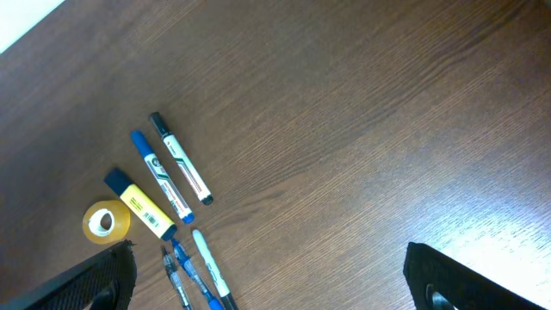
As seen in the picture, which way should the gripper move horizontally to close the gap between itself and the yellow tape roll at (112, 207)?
left

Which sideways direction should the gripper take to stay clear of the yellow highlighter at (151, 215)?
right

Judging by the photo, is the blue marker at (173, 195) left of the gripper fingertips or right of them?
left

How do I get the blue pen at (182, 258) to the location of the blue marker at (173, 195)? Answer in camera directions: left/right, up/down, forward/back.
left by 1.1 cm / up by 8.0 cm / back by 0.0 cm

